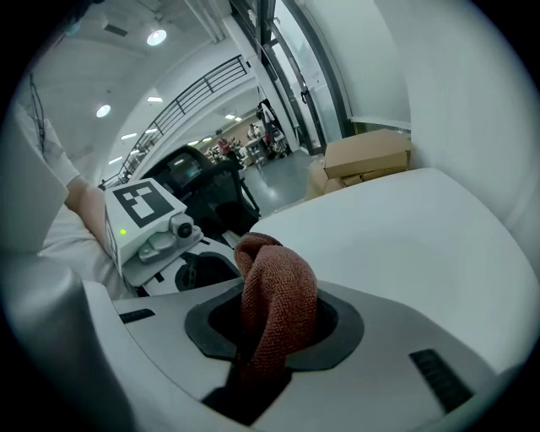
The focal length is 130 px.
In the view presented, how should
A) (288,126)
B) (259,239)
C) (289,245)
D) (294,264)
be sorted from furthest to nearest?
1. (288,126)
2. (289,245)
3. (259,239)
4. (294,264)

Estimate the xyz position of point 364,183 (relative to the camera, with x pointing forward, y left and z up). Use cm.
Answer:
(30.4, -24.4, 8.4)

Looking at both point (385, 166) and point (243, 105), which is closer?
point (385, 166)

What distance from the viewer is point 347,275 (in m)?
0.174

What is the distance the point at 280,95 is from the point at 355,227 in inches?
145.25

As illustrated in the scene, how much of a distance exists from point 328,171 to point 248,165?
12.520ft

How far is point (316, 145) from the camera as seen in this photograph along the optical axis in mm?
2300

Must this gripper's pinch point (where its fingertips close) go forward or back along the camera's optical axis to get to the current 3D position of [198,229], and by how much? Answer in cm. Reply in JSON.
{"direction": "forward", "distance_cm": 4.5}

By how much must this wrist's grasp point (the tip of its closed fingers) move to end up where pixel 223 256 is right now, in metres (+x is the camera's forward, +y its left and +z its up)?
(0.043, 0.059, -0.001)

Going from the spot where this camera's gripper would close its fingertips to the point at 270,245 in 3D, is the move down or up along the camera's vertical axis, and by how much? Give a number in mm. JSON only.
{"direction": "up", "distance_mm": 27}

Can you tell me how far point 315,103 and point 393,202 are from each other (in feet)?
5.970

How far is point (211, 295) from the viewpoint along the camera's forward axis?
0.064 meters

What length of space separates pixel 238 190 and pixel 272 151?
10.586 ft

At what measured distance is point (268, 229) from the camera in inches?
13.25

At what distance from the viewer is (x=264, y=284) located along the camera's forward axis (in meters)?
0.071

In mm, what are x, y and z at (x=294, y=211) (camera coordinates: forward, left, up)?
(348, -50, 7)

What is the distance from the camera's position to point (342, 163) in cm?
35.2

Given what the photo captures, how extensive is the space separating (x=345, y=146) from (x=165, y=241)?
54.0 centimetres

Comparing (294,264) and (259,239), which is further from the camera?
(259,239)

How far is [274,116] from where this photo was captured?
2746 millimetres

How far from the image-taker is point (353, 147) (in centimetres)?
37.1

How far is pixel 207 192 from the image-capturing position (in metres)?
0.535

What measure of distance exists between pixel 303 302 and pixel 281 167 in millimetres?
2904

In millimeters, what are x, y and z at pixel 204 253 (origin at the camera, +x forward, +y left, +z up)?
(138, 85, -47)

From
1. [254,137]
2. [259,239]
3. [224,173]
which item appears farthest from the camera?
[254,137]

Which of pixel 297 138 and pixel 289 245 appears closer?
pixel 289 245

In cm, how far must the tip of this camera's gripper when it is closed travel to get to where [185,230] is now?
9.9
